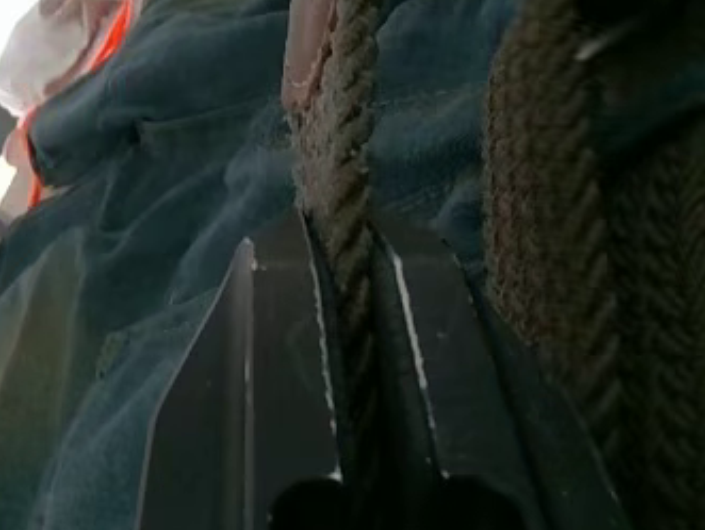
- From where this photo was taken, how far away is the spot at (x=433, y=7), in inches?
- 8.1 in
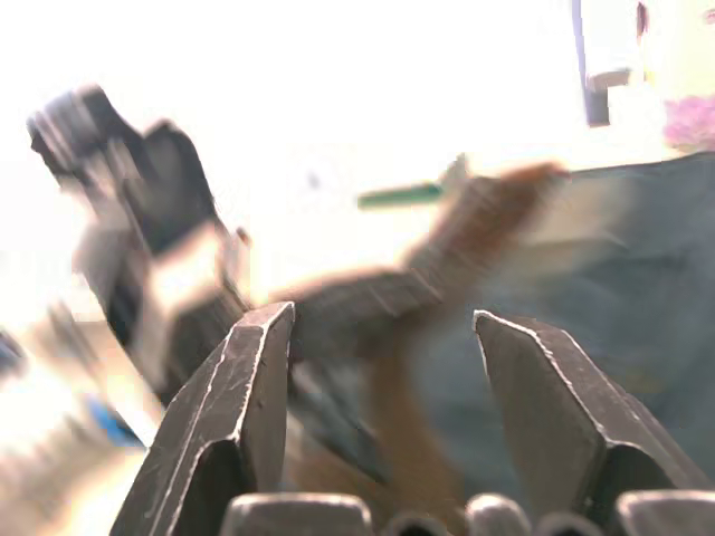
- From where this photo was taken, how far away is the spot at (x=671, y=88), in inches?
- 15.5 in
